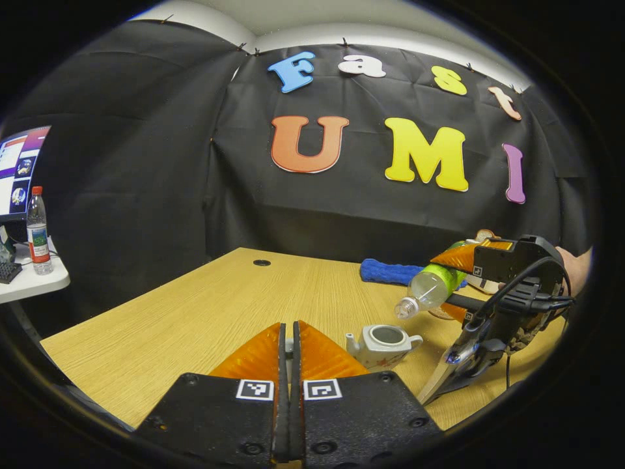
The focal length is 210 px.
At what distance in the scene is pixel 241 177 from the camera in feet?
2.509

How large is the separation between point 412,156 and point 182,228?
3.071ft

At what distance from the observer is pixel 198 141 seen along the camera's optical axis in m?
0.704

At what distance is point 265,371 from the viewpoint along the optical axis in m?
0.078

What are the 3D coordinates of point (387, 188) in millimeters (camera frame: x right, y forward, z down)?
(267, 685, -182)

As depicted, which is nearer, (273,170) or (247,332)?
(247,332)

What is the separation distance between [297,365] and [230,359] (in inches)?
1.40

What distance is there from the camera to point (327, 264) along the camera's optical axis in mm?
678

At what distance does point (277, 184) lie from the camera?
75.9cm

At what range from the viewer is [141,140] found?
1.628ft

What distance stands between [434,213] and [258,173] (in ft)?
2.226

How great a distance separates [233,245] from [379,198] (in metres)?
0.614

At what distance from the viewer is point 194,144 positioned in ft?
2.264

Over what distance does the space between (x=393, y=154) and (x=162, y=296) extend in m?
0.831

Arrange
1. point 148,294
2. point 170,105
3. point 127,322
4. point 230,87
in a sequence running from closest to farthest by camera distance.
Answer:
1. point 127,322
2. point 148,294
3. point 170,105
4. point 230,87

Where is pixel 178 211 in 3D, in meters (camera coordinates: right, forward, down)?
(-0.518, 0.688, -0.107)

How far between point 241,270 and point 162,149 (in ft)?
2.019

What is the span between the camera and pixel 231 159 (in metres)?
0.760

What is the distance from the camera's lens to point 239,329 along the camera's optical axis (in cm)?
25.9

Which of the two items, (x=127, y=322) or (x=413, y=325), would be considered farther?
(x=413, y=325)

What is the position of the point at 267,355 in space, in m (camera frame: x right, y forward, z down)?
(-0.023, 0.094, 0.075)

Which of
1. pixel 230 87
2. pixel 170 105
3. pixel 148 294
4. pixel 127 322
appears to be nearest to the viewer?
pixel 127 322

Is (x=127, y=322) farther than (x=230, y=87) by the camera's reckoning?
No
